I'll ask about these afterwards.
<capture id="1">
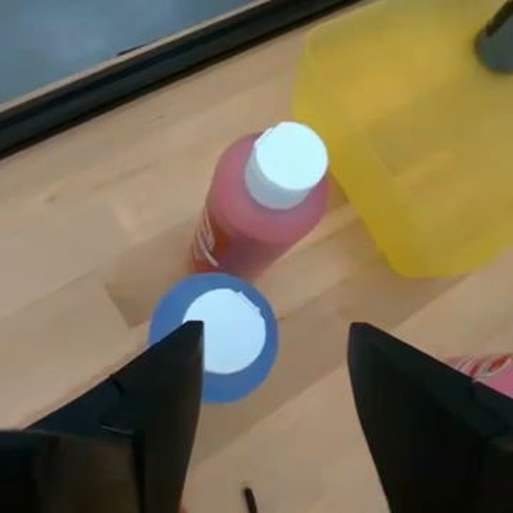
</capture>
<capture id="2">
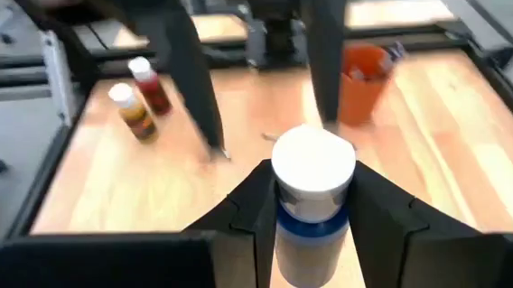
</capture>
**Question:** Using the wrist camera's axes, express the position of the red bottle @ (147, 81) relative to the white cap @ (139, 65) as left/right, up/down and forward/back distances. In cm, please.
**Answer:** right: 1, down: 2, forward: 1

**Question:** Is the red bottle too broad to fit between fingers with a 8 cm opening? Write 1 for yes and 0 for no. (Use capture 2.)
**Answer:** 0

